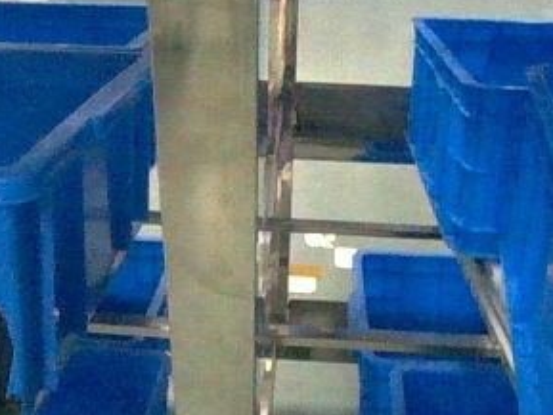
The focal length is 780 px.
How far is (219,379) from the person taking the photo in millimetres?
345

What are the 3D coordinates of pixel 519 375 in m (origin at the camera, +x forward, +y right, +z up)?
(0.519, 0.160, -0.111)

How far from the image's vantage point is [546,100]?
21.53 inches

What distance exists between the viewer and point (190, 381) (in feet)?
1.141

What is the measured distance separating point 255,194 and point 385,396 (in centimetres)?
74.2

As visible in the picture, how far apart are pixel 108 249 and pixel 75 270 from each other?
0.307 ft

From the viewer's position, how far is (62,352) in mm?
498

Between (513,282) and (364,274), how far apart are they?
67.2cm

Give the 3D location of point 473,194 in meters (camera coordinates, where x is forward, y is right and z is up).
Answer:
(0.705, 0.178, 0.013)

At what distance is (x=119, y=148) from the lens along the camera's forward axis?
60.7cm

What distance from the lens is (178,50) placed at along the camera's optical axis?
0.259m

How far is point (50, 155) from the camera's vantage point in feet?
1.407

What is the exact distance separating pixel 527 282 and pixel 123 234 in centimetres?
32.6

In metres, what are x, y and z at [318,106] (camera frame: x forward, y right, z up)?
(1.108, 0.060, 0.147)

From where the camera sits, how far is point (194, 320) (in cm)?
32.7

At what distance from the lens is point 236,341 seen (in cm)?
33.1

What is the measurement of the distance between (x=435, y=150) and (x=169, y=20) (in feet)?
1.961
